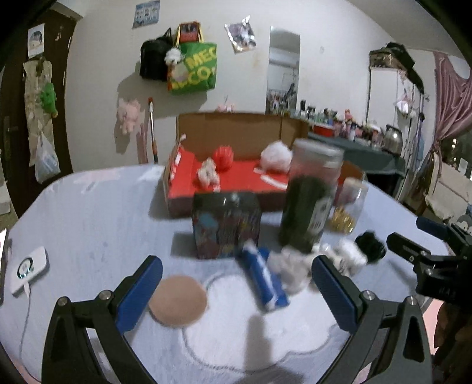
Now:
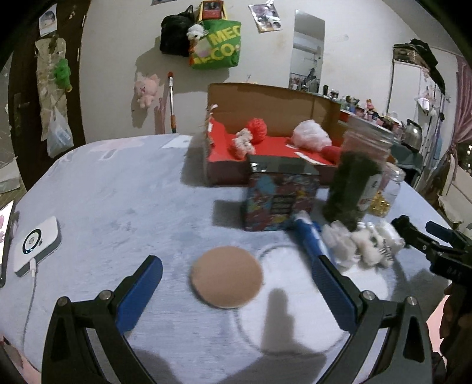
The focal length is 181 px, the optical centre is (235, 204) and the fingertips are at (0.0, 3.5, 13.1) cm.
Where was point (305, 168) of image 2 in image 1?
[246, 201]
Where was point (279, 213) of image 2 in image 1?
[227, 243]
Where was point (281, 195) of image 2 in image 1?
[224, 228]
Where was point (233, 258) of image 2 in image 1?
[183, 286]
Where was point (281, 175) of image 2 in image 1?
[221, 211]
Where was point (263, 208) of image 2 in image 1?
[210, 240]
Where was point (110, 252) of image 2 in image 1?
[88, 280]
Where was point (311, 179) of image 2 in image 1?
[250, 211]
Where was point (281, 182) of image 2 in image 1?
[221, 217]
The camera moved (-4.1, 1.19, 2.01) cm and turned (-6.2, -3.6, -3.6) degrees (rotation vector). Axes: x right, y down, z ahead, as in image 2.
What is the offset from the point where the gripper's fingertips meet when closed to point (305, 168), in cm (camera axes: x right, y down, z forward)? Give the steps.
Match in image 1: (246, 201)
Lens distortion: too large to triangulate
Estimated depth ≈ 15.7 cm
Right of the camera ≈ 6.5 cm
Down from the camera ≈ -3.4 cm
Offset = (right, down, depth) - fingertips = (6.5, -3.4, 15.7) - (0.0, 3.5, 13.1) = (6.5, -6.9, 2.6) cm
Between the fingers? no
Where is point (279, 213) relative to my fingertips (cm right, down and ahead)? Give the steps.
Match in image 1: (227, 243)
Lens distortion: small
Without the rotation = (227, 243) rotated by (6.2, 3.6, 3.6) degrees = (237, 223)
Shift in x = 237 - 279 = -42 px
Pixels from centre = 237 - 235 = 2 px
Depth = (focal length * move right - pixels from centre * move ahead) / shift = (181 * (-4.1) - 2 * 2.01) / (-42) = (-742.1 - 4.02) / (-42) = -746.12 / (-42) = 17.8 cm
Right of the camera = (x - centre x) * depth / focal length = (279 - 235) * 17.8 / 181 = 4.3 cm
Down from the camera = (y - centre y) * depth / focal length = (213 - 204) * 17.8 / 181 = 0.9 cm
Offset = (right, down, depth) - fingertips = (4.3, 0.9, 17.8) - (0.0, 3.5, 13.1) = (4.3, -2.6, 4.7) cm
Between the fingers? no
